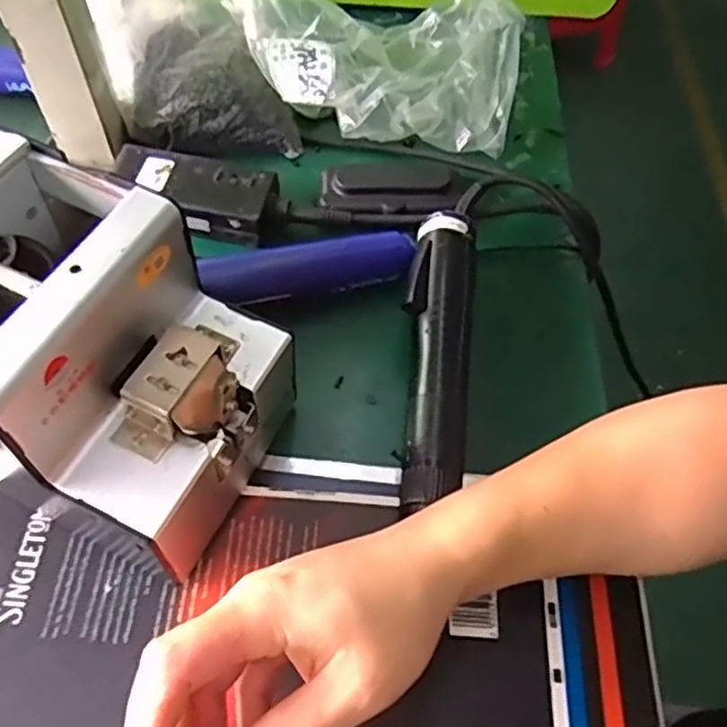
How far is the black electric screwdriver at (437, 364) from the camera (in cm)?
41.9
